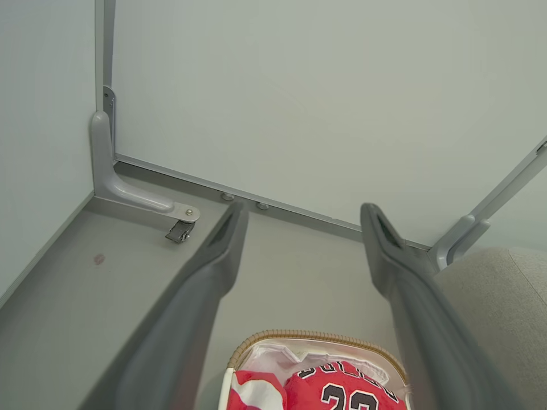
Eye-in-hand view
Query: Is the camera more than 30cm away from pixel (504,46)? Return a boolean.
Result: True
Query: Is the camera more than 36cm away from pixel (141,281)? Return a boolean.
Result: True
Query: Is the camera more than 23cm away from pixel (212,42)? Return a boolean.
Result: True
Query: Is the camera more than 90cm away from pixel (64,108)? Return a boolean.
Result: False
